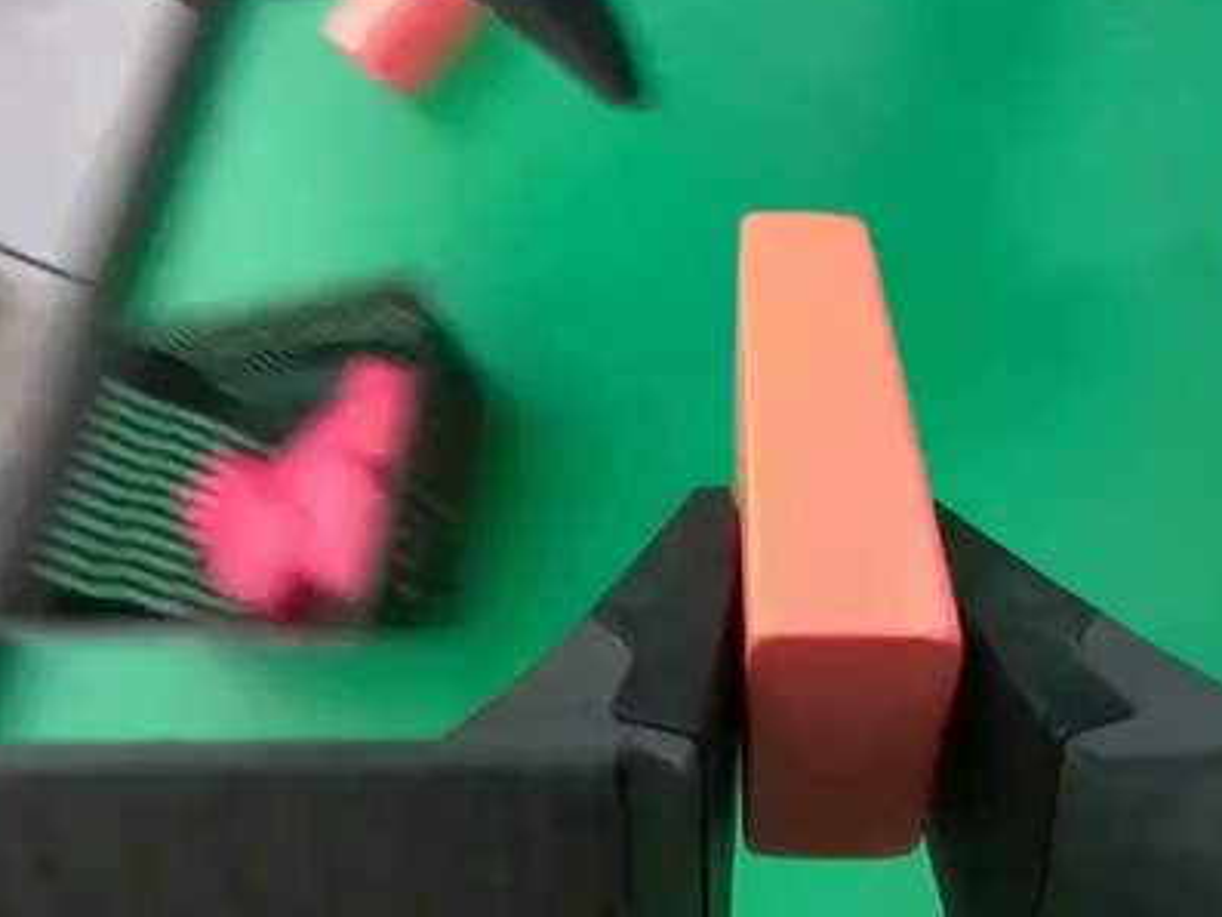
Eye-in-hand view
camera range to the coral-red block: 4 inches
